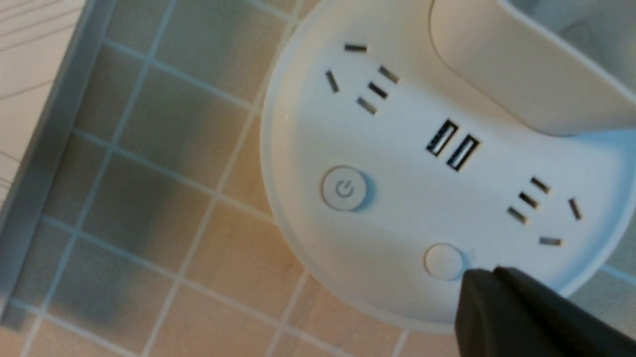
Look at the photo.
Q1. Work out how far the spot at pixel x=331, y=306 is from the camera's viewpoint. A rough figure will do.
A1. 190 mm, roughly.

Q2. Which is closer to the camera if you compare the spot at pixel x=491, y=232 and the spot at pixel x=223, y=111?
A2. The spot at pixel x=491, y=232 is nearer.

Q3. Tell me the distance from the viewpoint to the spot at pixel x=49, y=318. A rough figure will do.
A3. Approximately 194 mm.

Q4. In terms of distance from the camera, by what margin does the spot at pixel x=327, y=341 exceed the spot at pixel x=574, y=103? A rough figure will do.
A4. The spot at pixel x=327, y=341 sits 71 mm further back.

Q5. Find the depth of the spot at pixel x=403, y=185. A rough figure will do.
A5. 156 mm from the camera.

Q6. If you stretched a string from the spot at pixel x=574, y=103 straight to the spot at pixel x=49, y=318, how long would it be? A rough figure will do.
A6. That's roughly 213 mm.

